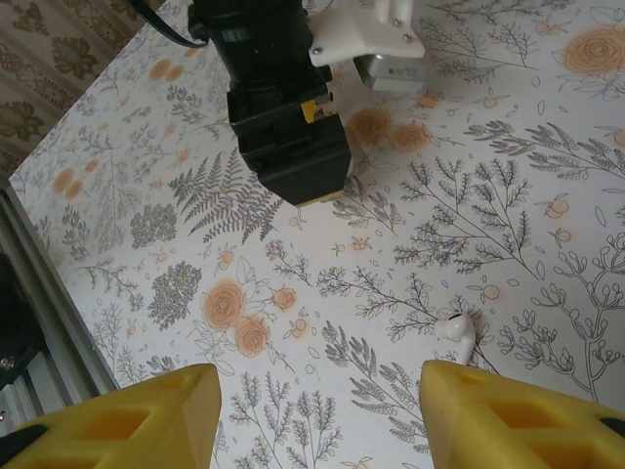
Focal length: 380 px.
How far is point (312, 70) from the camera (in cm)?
22.3
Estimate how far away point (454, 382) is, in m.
0.077
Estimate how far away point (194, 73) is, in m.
0.488
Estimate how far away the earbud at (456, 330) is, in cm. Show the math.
Real size ≈ 2.4 cm
Edges: (448, 318), (472, 352)
Size in the image = sqrt((472 - 448)^2 + (352 - 318)^2) = 42 px
Depth = focal length * real size / size in the image = 380 * 2.4 / 42 = 21.7 cm
